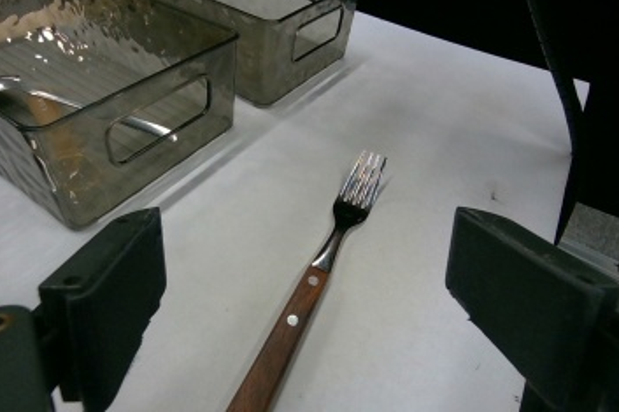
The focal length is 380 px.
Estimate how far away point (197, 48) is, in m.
0.29
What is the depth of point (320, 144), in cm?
30.9
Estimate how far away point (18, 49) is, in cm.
36.2
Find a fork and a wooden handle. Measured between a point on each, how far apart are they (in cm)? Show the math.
Fork: at (353, 204), depth ≈ 26.2 cm
Wooden handle: at (267, 381), depth ≈ 17.1 cm
Offset across the image ≈ 9.8 cm
Depth offset = 26.2 - 17.1 = 9.1 cm
Distance = √(offset across the image² + depth offset²) = √(9.8² + 9.1²) = 13.4 cm
